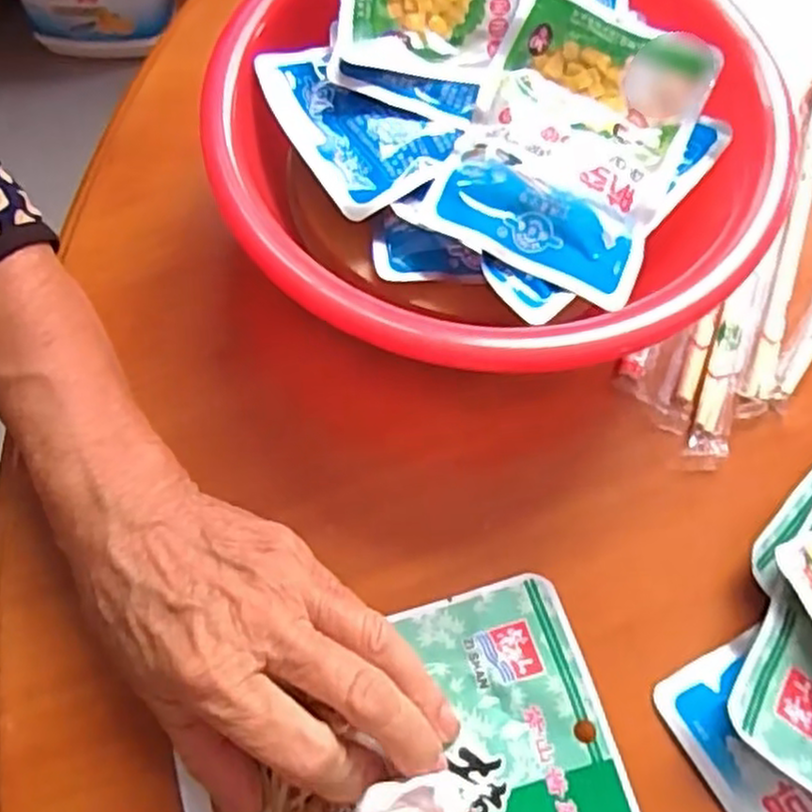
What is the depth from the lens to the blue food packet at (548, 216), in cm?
29.7
